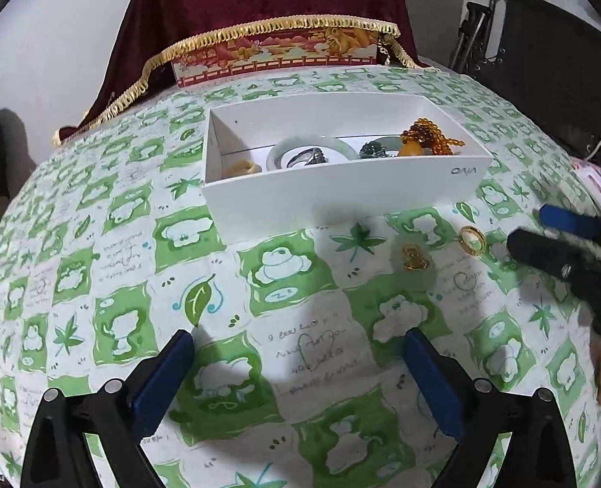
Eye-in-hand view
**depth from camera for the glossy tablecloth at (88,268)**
about 130 millimetres

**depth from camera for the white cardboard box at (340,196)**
about 136 millimetres

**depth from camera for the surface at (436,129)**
about 149 millimetres

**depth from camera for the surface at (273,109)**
about 176 millimetres

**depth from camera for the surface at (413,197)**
about 151 millimetres

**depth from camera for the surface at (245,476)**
about 70 millimetres

